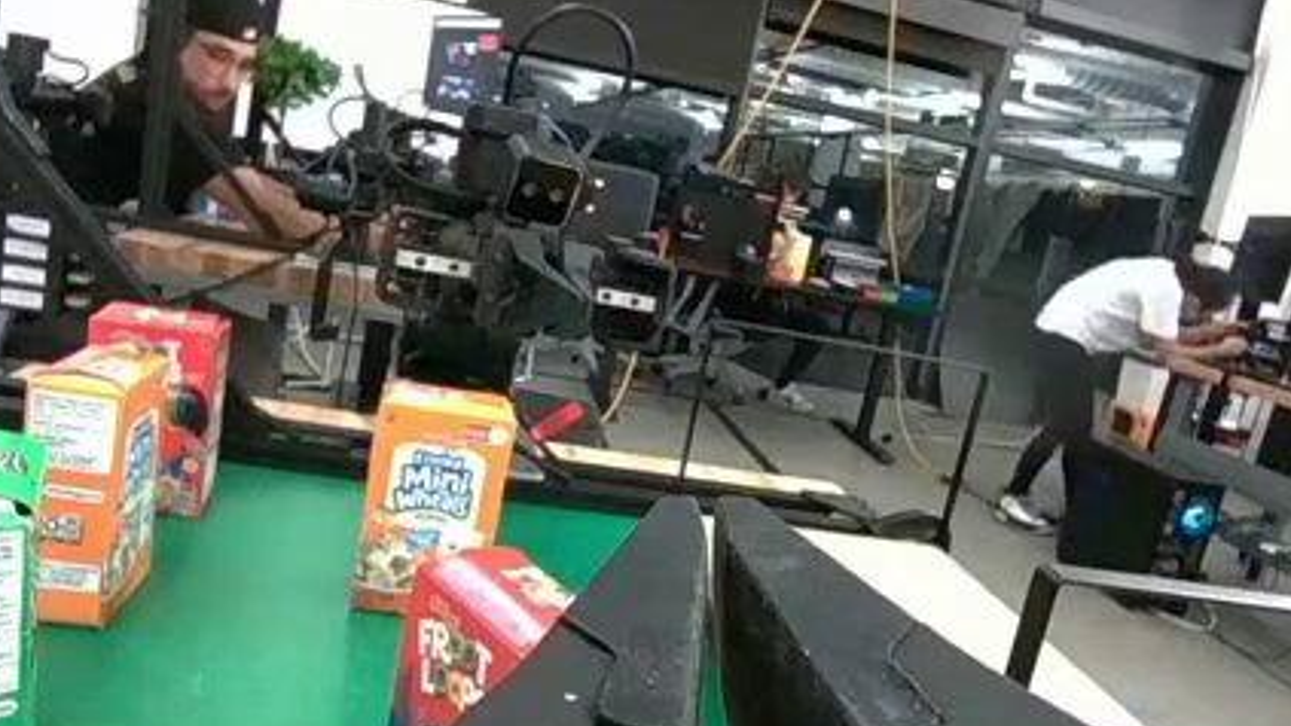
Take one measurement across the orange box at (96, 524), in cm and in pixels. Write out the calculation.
Physical size ≈ 12.9 cm
Endpoints: (96, 349), (96, 623)
Size in pixels = 623 - 349 = 274 px
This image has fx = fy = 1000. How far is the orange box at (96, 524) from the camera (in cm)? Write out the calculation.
Depth = focal length * physical size / size in pixels = 1000 * 12.9 / 274 = 47.1 cm
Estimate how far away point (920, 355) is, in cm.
479.4
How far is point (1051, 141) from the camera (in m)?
4.769
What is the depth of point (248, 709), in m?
0.432
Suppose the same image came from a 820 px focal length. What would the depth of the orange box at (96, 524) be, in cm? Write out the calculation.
Depth = focal length * physical size / size in pixels = 820 * 12.9 / 274 = 38.6 cm
